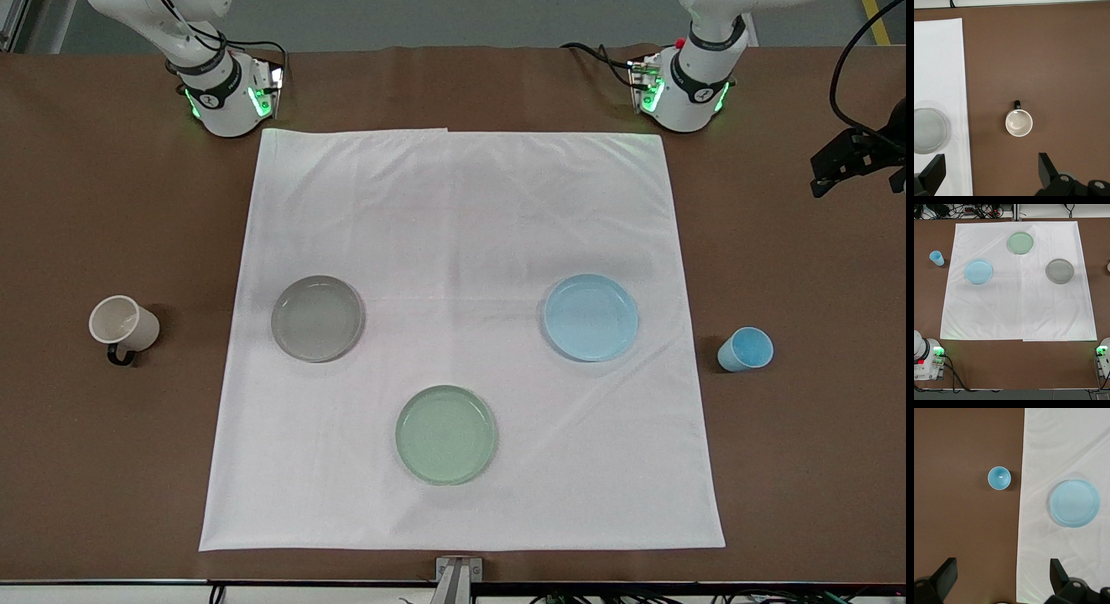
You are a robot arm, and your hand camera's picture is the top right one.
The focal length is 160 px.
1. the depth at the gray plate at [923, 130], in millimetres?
605 millimetres
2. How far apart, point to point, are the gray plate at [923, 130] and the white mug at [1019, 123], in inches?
15.0 inches
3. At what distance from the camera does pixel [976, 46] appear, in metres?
0.614 metres
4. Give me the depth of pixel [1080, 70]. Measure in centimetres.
64.2 centimetres
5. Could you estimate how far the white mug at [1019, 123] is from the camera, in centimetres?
63.0 centimetres
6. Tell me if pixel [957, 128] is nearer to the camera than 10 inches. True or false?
false
